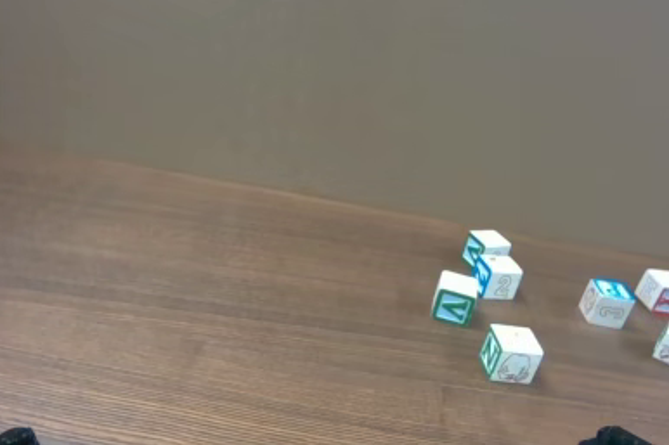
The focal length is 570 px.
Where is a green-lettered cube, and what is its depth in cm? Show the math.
Pixel: (454, 291)
Edges: (450, 322), (459, 273)
Size in pixels = sqrt((459 - 450)**2 + (322 - 273)**2) = 50 px
Actual size ~ 4.0 cm
Distance from the camera = focal length * actual size / size in pixels = 570 * 4.0 / 50 = 45.6 cm
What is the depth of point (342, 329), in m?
0.417
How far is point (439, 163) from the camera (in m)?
0.597
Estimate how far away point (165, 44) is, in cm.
56.0
